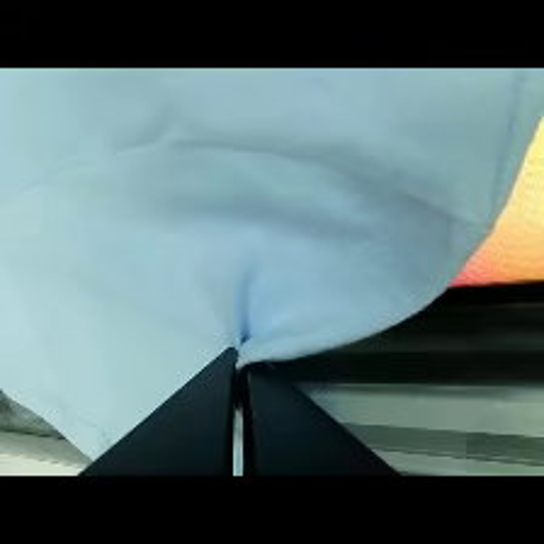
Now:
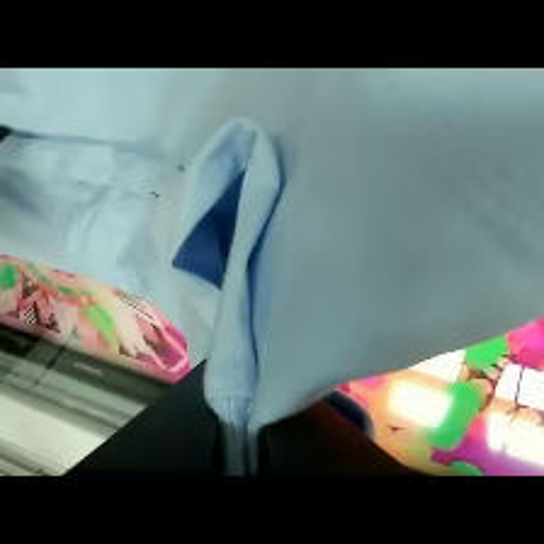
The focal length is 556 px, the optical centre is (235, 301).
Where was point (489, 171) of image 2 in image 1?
out of view
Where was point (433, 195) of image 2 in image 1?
out of view
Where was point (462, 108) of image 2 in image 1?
out of view
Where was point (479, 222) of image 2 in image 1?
out of view
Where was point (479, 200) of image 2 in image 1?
out of view
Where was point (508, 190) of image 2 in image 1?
out of view
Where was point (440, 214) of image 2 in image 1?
out of view
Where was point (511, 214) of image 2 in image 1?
out of view
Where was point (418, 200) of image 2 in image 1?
out of view
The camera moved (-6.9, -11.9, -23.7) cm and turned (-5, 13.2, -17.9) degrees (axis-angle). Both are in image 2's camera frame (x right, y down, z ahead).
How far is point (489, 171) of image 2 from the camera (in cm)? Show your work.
In image 1: out of view, so can't triangulate
Depth ≈ 24.0 cm
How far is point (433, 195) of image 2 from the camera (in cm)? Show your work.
In image 1: out of view, so can't triangulate
Depth ≈ 24.5 cm
